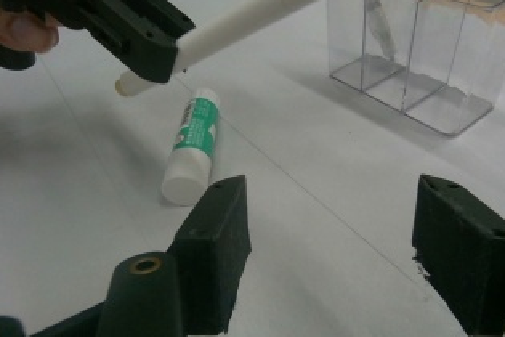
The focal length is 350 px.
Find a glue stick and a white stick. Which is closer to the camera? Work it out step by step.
Glue stick: at (189, 166), depth ≈ 20.2 cm
White stick: at (247, 24), depth ≈ 13.6 cm
Depths: 13.6 < 20.2
Answer: white stick
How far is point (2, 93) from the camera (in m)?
0.327
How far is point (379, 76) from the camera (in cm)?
26.0
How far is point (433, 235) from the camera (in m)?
0.091
